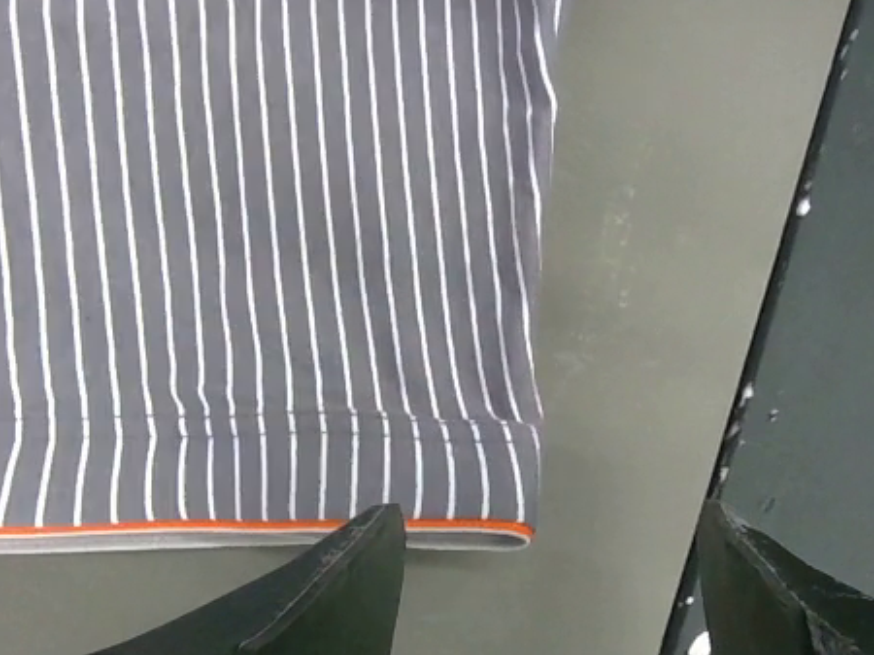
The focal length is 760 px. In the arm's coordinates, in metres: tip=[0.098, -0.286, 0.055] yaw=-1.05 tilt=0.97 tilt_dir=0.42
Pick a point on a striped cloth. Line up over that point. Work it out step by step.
Striped cloth: at (228, 197)
Where the gripper would land: (525, 518)
Error right in the picture ~ -0.073 m
Error up in the picture ~ 0.079 m
Picture right, in the arm's axes = (cos(yaw), sin(yaw)) = (cos(-1.05), sin(-1.05)) = (0.498, -0.867)
Picture up, in the arm's axes = (-sin(yaw), cos(yaw)) = (0.867, 0.498)
Move = error right * picture right + error up * picture up = -0.073 * (0.498, -0.867) + 0.079 * (0.867, 0.498) = (0.032, 0.103) m
New position = tip + move = (0.098, -0.286) + (0.032, 0.103) = (0.130, -0.183) m
Distance to move = sqrt(0.032**2 + 0.103**2) = 0.108 m
Lined up to begin with (within 0.02 m)? 0.108 >= 0.02, so no
